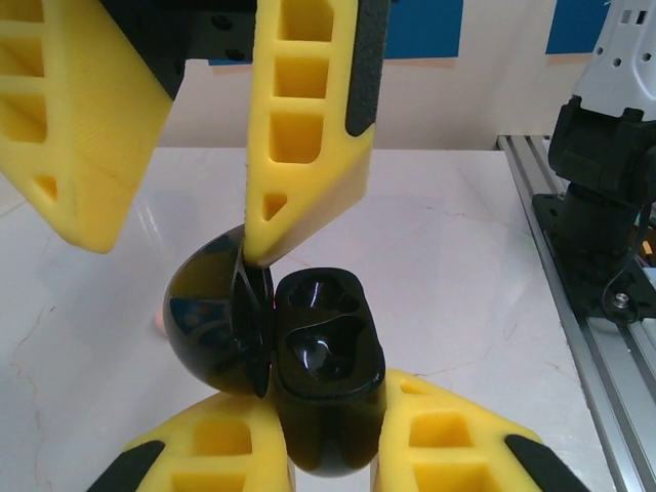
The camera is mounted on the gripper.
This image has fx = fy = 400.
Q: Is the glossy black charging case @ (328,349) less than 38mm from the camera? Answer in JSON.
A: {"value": false}
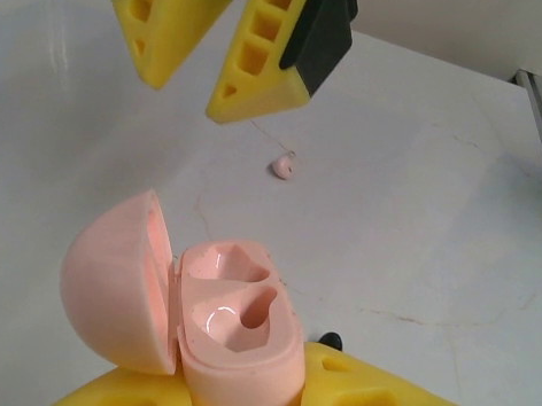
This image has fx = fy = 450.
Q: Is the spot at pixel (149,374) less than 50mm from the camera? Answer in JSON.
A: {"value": false}
